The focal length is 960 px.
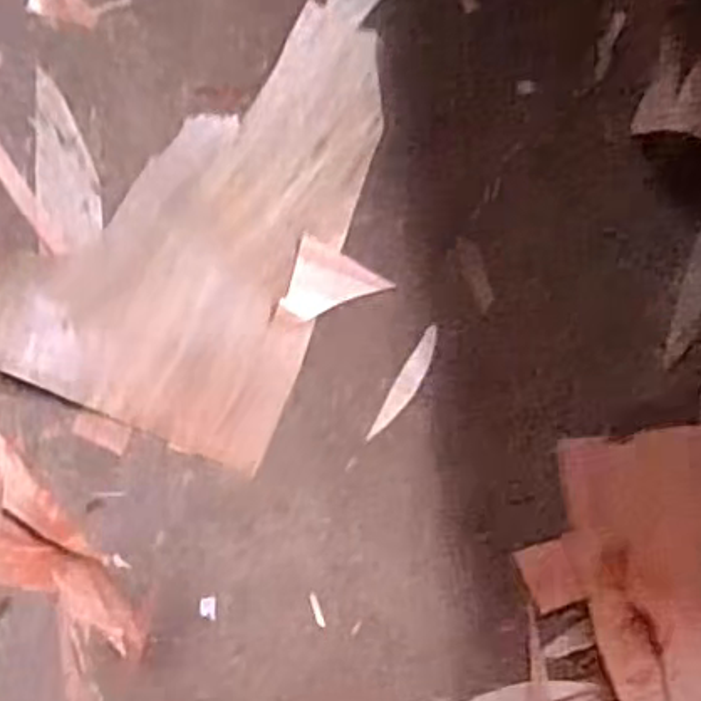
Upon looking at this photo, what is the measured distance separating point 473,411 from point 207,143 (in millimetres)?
350

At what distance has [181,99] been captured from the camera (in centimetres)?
89.0

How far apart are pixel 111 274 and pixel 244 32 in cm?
25.0

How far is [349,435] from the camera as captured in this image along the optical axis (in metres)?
0.90

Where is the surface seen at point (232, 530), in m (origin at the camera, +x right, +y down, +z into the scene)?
(-0.111, 0.171, 0.906)

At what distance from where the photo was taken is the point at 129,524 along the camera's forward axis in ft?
2.96

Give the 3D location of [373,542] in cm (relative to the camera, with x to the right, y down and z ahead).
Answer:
(2.2, 18.3, 90.4)

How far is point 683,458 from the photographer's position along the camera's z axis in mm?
895

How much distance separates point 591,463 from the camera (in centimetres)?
89.8

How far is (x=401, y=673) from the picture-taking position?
2.982 feet

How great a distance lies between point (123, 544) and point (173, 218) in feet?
1.00

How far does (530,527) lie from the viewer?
0.90m

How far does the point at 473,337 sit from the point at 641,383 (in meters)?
0.17

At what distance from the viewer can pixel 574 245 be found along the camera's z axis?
90.2 cm

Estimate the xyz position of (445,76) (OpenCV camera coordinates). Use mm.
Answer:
(89, -254, 892)

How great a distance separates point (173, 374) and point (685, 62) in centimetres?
55.0

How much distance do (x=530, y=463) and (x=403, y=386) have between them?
0.467 ft

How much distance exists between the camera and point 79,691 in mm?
907
